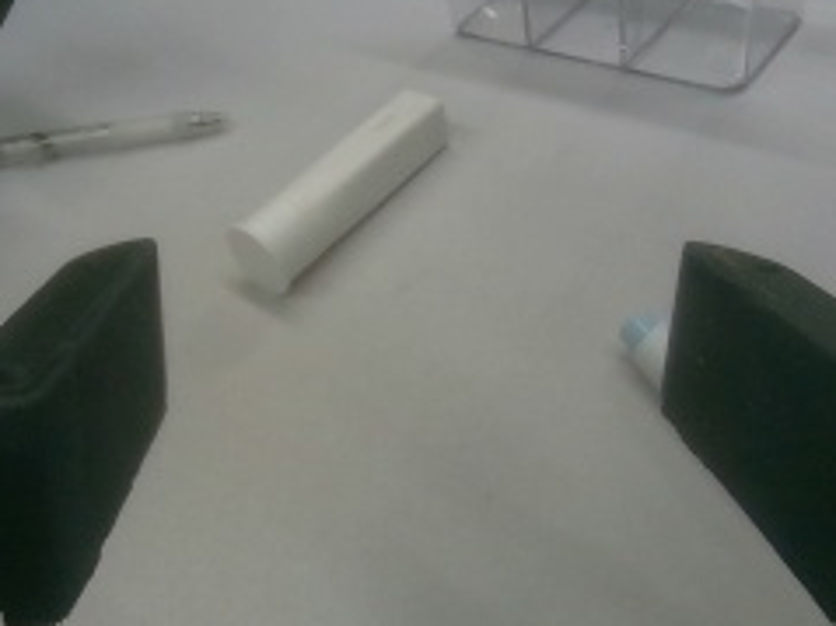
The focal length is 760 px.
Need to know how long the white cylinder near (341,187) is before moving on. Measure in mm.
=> About 91 mm.
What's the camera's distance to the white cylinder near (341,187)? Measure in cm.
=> About 24.7 cm.
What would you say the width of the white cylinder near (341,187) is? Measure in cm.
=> About 2.4 cm.
